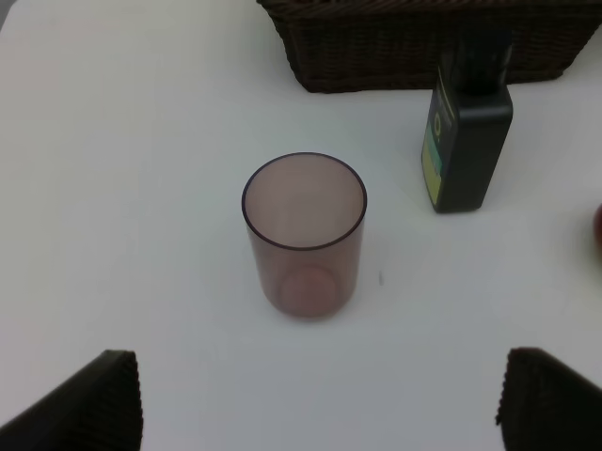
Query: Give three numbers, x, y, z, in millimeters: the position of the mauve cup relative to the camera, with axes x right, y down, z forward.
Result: (-1, -19, 362)
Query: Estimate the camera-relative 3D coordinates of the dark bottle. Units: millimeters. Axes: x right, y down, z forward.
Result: (103, -78, 357)
